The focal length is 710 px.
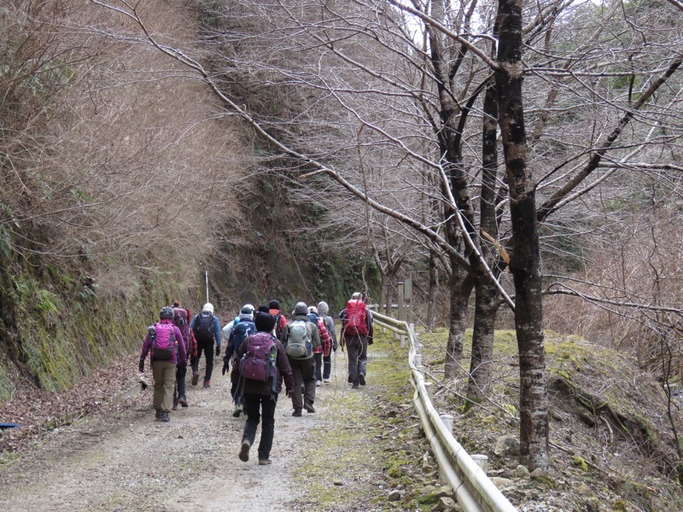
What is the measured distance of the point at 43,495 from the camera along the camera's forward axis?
287 inches

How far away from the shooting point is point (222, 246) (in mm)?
34062

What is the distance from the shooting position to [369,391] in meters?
14.7

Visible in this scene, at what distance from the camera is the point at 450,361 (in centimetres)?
1191

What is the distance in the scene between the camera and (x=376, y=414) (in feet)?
39.5

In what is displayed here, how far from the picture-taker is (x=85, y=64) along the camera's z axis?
13.5 m

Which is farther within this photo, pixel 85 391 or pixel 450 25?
pixel 85 391

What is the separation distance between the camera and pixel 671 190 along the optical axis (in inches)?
314

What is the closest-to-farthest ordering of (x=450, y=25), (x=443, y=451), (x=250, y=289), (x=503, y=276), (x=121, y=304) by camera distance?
1. (x=443, y=451)
2. (x=450, y=25)
3. (x=503, y=276)
4. (x=121, y=304)
5. (x=250, y=289)

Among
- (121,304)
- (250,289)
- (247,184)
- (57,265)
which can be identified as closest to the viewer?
(57,265)

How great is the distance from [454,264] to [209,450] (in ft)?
17.4

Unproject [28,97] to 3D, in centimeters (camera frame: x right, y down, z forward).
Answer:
(-565, -286, 1277)

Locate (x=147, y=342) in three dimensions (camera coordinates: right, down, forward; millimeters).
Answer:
(-3287, 1467, 11969)

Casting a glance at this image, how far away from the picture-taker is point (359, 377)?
49.5 ft

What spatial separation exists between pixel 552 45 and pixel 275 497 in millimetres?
6942

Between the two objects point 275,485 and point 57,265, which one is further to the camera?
point 57,265

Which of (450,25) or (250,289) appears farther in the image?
(250,289)

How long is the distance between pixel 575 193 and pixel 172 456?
6129mm

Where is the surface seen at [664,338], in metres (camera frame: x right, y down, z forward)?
(4.04, 1.03, 8.85)

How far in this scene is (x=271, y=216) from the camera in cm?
3688

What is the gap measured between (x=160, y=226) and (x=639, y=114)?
14.6 metres

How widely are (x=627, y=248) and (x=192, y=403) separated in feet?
27.6

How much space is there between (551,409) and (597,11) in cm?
634
